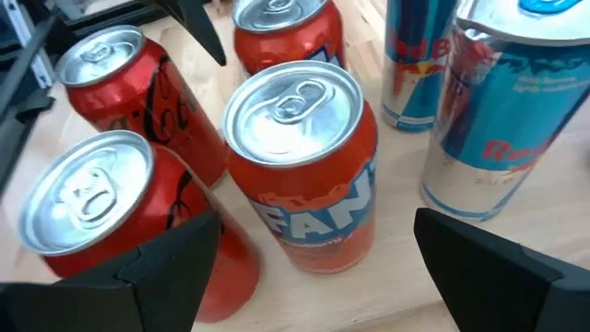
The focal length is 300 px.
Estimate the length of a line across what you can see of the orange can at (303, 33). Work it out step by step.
Actual span ≈ 6.0 cm
Endpoints: (234, 38), (342, 31)
Apparent span = √((342 − 234)² + (38 − 31)²) = 108 px
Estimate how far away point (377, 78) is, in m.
0.353
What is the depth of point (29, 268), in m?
0.302
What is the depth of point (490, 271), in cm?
7.1
